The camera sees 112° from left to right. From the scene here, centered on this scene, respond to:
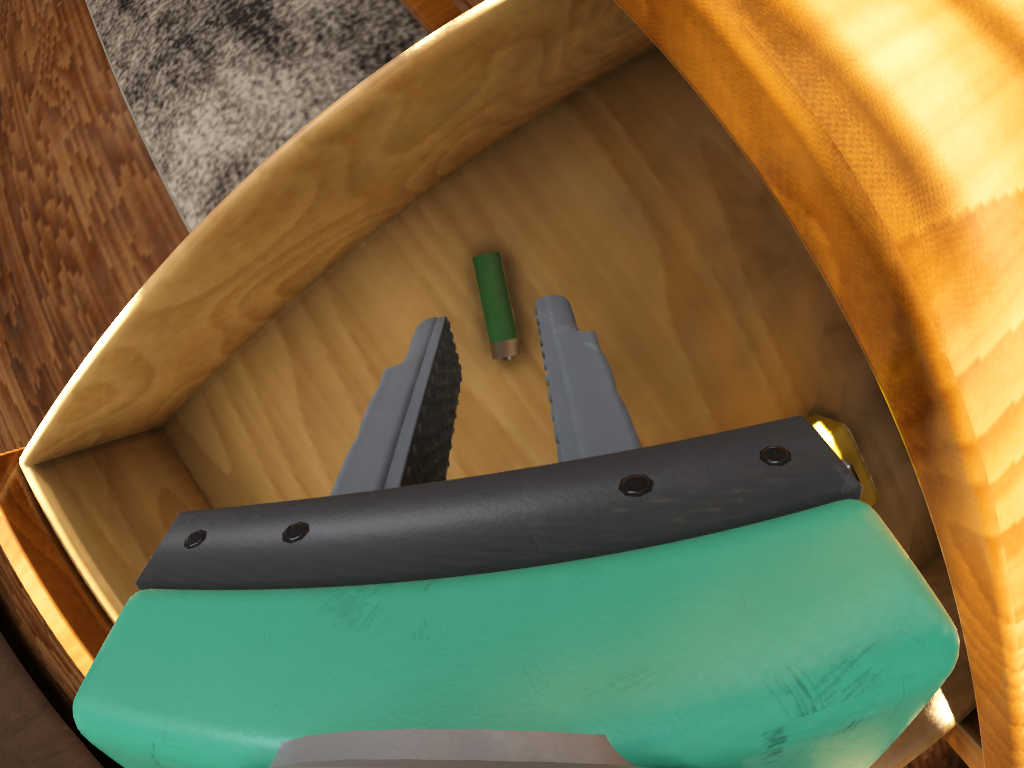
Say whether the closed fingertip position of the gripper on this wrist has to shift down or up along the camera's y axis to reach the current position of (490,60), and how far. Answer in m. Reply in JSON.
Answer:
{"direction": "up", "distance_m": 0.097}

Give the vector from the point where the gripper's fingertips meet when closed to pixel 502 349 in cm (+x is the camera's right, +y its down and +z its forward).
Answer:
(0.1, 0.1, 5.2)

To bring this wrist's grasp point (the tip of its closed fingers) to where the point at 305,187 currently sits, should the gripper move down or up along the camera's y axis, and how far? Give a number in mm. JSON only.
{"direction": "up", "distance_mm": 52}

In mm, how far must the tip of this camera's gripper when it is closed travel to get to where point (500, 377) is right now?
69

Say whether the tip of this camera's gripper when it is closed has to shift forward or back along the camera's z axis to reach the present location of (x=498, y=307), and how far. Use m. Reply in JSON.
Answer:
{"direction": "forward", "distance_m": 0.050}

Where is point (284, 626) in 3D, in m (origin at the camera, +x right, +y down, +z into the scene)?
(-0.028, 0.030, 0.055)

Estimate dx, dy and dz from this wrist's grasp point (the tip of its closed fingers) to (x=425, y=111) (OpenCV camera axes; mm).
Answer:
(-26, -81, -17)

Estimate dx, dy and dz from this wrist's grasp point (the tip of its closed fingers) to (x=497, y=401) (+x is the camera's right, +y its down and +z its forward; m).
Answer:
(-0.002, 0.025, 0.069)

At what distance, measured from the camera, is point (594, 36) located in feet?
0.600

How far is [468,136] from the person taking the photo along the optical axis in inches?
8.33

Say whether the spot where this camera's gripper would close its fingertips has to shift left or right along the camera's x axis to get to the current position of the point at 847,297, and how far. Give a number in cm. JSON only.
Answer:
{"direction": "right", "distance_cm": 6.9}

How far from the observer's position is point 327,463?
263mm

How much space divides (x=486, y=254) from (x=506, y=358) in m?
0.049

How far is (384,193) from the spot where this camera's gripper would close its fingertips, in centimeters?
8.8

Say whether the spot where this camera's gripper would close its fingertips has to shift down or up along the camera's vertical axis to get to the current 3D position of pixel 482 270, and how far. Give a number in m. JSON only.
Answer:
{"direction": "up", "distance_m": 0.035}

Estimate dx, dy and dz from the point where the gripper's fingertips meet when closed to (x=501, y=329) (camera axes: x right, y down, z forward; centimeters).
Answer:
(0.0, -0.8, 5.1)

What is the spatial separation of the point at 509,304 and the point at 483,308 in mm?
12

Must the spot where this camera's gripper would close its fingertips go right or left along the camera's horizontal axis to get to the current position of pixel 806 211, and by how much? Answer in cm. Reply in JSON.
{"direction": "right", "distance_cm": 5.8}

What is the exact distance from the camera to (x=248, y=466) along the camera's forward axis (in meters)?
0.266

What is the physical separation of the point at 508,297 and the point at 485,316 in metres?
0.014
